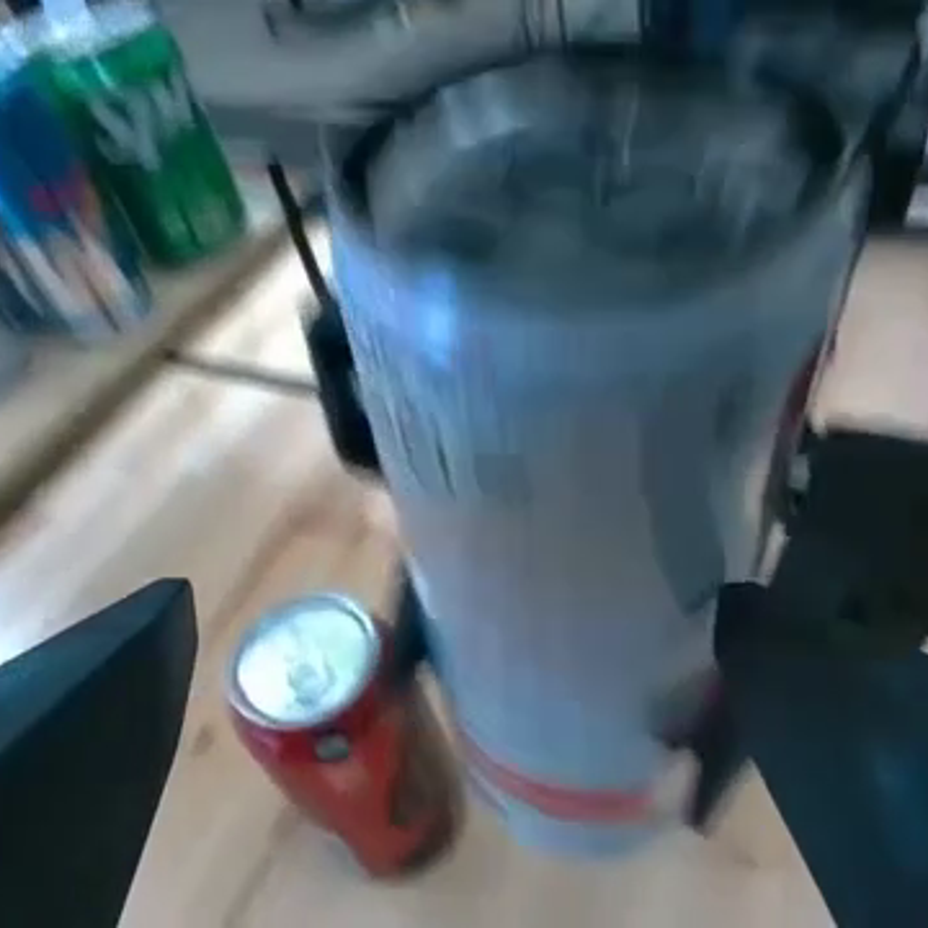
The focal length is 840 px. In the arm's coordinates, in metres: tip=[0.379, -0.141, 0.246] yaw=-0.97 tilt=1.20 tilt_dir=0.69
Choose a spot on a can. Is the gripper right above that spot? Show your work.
Can: pixel (336, 723)
Where the gripper would land: below the image
Gap right in the image: about -0.058 m
Gap up in the image: about 0.075 m
Image right, in the arm's axes = (cos(yaw), sin(yaw)) = (cos(-0.97), sin(-0.97)) = (0.565, -0.825)
Image up, in the arm's axes = (-sin(yaw), cos(yaw)) = (0.825, 0.565)
Move = gap right * image right + gap up * image up = -0.058 * (0.565, -0.825) + 0.075 * (0.825, 0.565) = (0.029, 0.090) m
Target = tip + move = (0.379, -0.141) + (0.029, 0.090) = (0.408, -0.051) m
Distance to move = sqrt(0.029^2 + 0.090^2) = 0.095 m
Lined up (within 0.02 m)? 0.095 >= 0.02, so no
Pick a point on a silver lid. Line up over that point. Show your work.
Silver lid: pixel (308, 653)
Where the gripper would land: below the image
Gap right in the image: about -0.067 m
Gap up in the image: about 0.100 m
Image right, in the arm's axes = (cos(yaw), sin(yaw)) = (cos(-0.97), sin(-0.97)) = (0.565, -0.825)
Image up, in the arm's axes = (-sin(yaw), cos(yaw)) = (0.825, 0.565)
Move = gap right * image right + gap up * image up = -0.067 * (0.565, -0.825) + 0.100 * (0.825, 0.565) = (0.045, 0.112) m
Target = tip + move = (0.379, -0.141) + (0.045, 0.112) = (0.424, -0.029) m
Distance to move = sqrt(0.045^2 + 0.112^2) = 0.121 m
Lined up before moving (within 0.02 m)? 0.121 >= 0.02, so no
